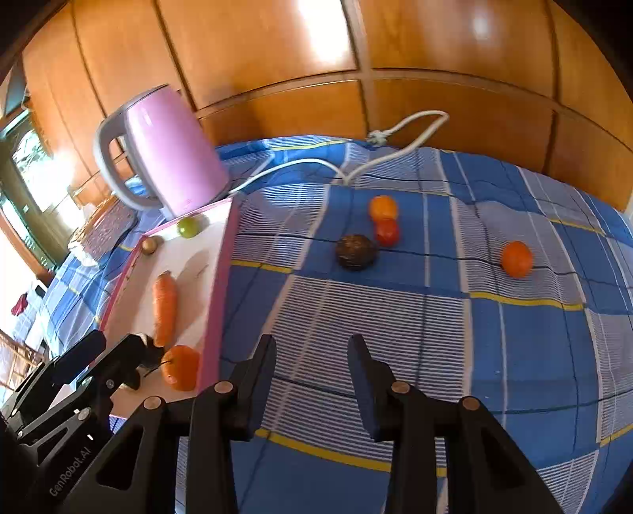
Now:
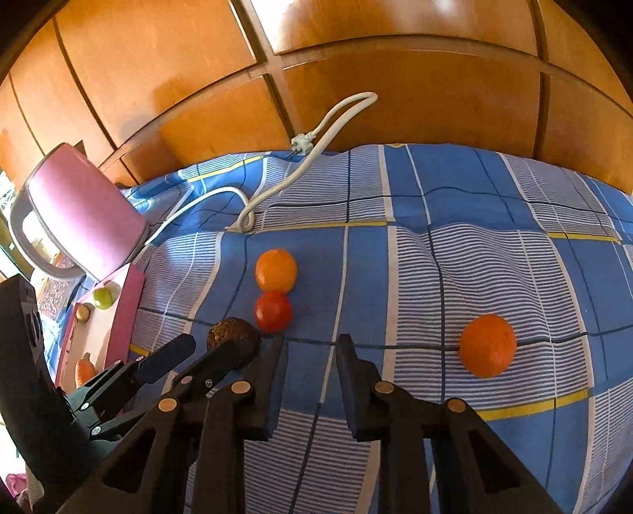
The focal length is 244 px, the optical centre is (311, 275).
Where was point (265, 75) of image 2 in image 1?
[358, 80]
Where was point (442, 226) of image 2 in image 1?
[482, 201]
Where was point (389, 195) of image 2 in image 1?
[445, 181]
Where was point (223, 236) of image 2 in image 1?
[330, 186]
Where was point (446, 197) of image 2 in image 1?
[483, 187]
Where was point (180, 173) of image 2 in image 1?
[265, 141]
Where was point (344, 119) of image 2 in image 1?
[434, 128]
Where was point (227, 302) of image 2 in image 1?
[341, 228]
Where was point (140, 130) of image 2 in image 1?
[229, 98]
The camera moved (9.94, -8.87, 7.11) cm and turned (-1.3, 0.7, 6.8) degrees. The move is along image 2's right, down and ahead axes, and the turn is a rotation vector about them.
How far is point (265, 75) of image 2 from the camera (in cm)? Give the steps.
Same point in image 1: (358, 80)
Lens distortion: too large to triangulate
Depth by eye: about 23.9 cm
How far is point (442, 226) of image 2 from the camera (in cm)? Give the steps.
Same point in image 1: (482, 201)
Lens distortion: too large to triangulate
Depth by eye: about 18.8 cm
